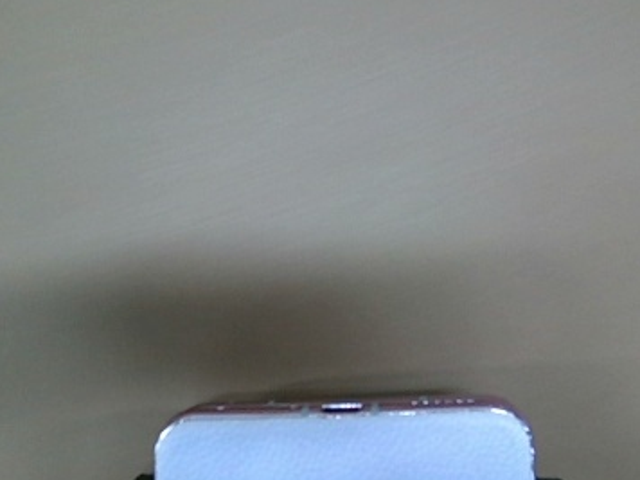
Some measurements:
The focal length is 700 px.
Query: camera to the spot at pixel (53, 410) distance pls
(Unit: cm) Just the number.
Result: 16.2
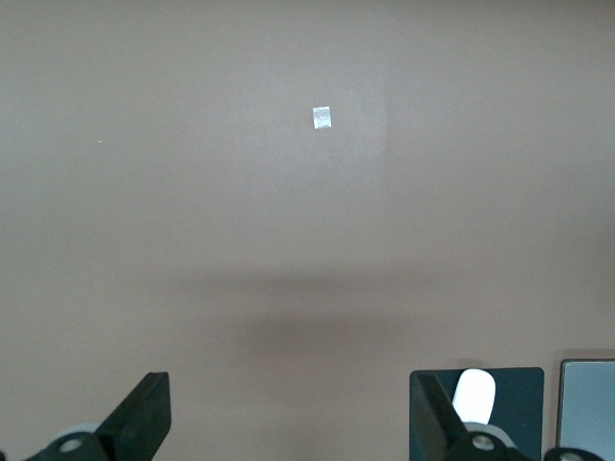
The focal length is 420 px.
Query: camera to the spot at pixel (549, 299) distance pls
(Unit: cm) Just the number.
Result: 61.0
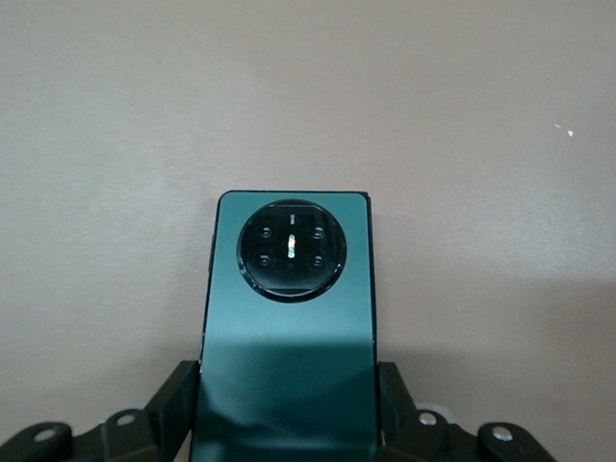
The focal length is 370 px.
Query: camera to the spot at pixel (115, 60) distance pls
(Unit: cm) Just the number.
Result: 18.8
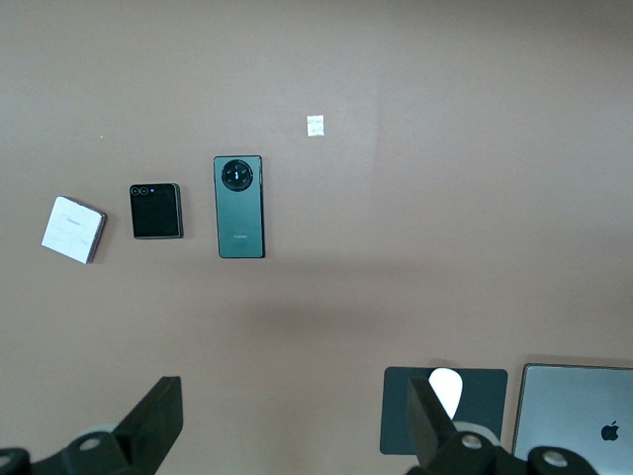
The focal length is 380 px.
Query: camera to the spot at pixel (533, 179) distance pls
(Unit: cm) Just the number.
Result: 58.4
